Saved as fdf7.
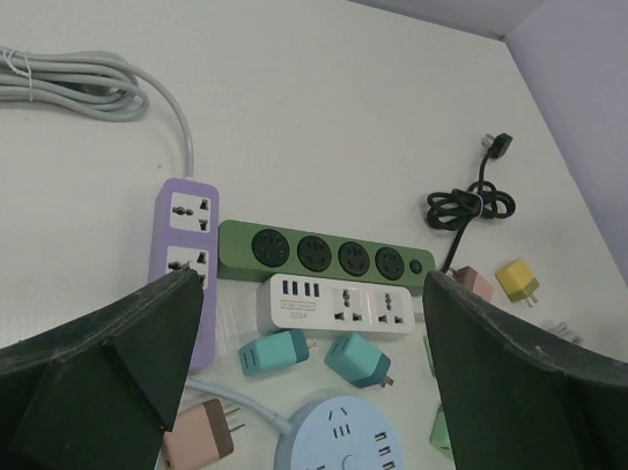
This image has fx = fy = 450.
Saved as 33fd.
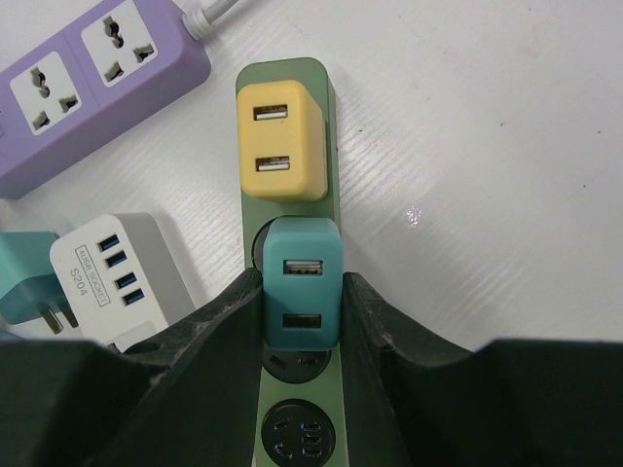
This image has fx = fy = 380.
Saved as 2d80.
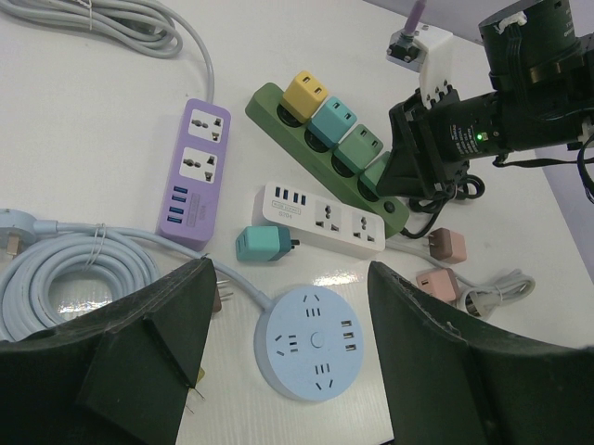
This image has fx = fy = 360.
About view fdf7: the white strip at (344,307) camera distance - 0.420m
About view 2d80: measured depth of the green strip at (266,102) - 0.430m
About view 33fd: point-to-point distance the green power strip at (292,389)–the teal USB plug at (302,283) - 0.088m
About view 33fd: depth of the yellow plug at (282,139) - 0.131m
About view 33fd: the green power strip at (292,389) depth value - 0.185m
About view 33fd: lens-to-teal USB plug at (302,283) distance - 0.121m
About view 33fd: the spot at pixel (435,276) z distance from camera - 0.199m
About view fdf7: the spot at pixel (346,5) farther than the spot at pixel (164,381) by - 0.554m
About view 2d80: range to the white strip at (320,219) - 0.403m
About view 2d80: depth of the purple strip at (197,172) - 0.353m
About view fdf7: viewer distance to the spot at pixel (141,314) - 0.103m
